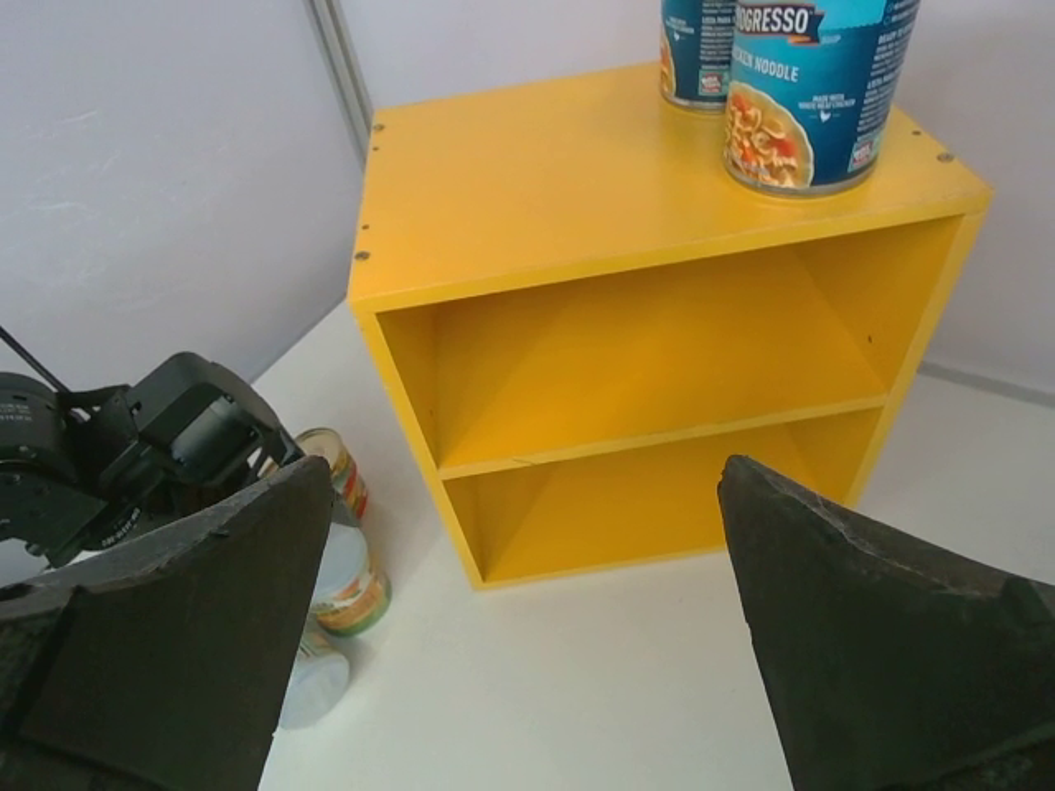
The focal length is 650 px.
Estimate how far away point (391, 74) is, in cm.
84.5
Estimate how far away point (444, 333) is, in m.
0.555
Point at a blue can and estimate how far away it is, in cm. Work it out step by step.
Position in the image: (815, 65)
Opposite edges: (731, 86), (890, 100)
Size in pixels = sqrt((890 - 731)^2 + (100 - 86)^2) = 160 px
Actual size: about 7.8 cm
Depth = focal length * actual size / size in pixels = 650 * 7.8 / 160 = 31.7 cm
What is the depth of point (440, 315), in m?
0.572
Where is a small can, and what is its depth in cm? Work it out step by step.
Position in the image: (332, 444)
Opposite edges: (310, 430), (366, 500)
Size in pixels = sqrt((366 - 310)^2 + (500 - 430)^2) = 90 px
Actual size: about 9.4 cm
Depth = focal length * actual size / size in pixels = 650 * 9.4 / 90 = 67.9 cm
